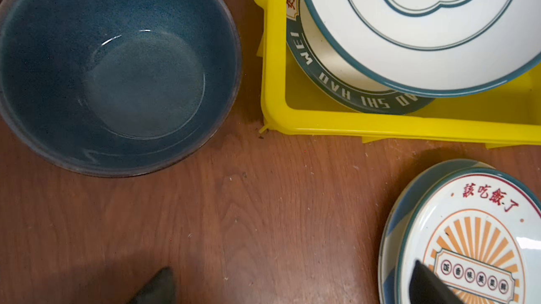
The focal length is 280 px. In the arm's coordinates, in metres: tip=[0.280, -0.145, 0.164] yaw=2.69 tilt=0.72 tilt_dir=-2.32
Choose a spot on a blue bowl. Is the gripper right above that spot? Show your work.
Blue bowl: at (112, 59)
Spot straight below the gripper: (246, 222)
Gap right in the image ≈ -0.111 m
Gap up in the image ≈ 0.122 m
Image right, in the arm's axes = (cos(yaw), sin(yaw)) = (cos(2.69), sin(2.69)) = (-0.900, 0.436)
Image up, in the arm's axes = (-sin(yaw), cos(yaw)) = (-0.436, -0.900)
Move = gap right × image right + gap up × image up = -0.111 × (-0.900, 0.436) + 0.122 × (-0.436, -0.900) = (0.047, -0.158) m
New position = tip + move = (0.280, -0.145) + (0.047, -0.158) = (0.327, -0.303) m
Length of the move = √(0.047² + (-0.158)²) = 0.165 m
Lined up (within 0.02 m)? 0.165 ≥ 0.02, so no
